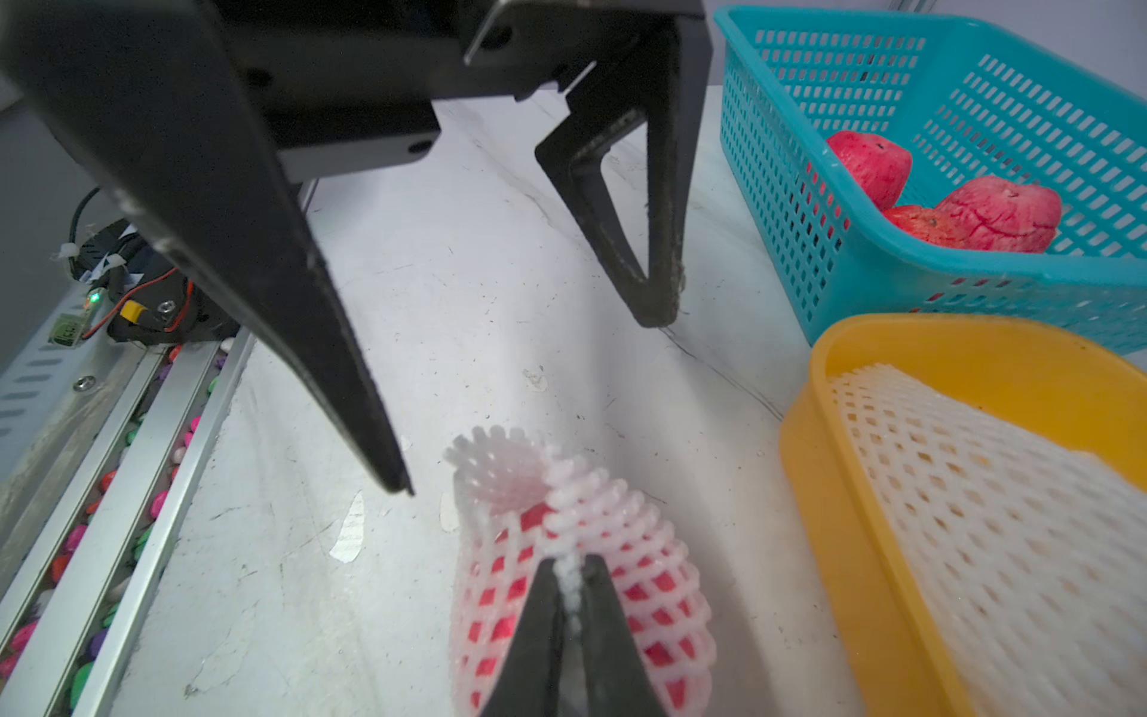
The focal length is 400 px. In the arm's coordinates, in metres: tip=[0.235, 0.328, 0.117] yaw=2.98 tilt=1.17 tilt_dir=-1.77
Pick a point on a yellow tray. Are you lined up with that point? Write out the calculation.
Yellow tray: at (1021, 369)
Going straight down, the gripper lands at: (569, 579)
Gap right in the image ≈ 0.240 m
Gap up in the image ≈ 0.106 m
Image right, in the arm's axes = (cos(yaw), sin(yaw)) = (cos(2.98), sin(2.98)) = (-0.987, 0.161)
Image up, in the arm's axes = (-sin(yaw), cos(yaw)) = (-0.161, -0.987)
Move = gap right * image right + gap up * image up = 0.240 * (-0.987, 0.161) + 0.106 * (-0.161, -0.987) = (-0.254, -0.066) m
New position = tip + move = (0.235, 0.328) + (-0.254, -0.066) = (-0.019, 0.262) m
Distance to move = sqrt((-0.254)^2 + (-0.066)^2) = 0.262 m
Lined up (within 0.02 m)? 0.262 >= 0.02, so no
